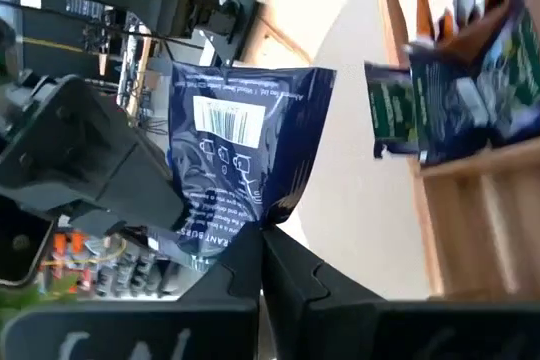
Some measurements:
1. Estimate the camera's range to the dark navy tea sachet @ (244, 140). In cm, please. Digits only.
9.9
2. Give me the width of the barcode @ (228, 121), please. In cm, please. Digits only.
1.1
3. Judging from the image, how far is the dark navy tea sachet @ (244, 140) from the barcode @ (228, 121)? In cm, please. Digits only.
0.8
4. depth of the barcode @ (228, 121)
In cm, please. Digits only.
10.0
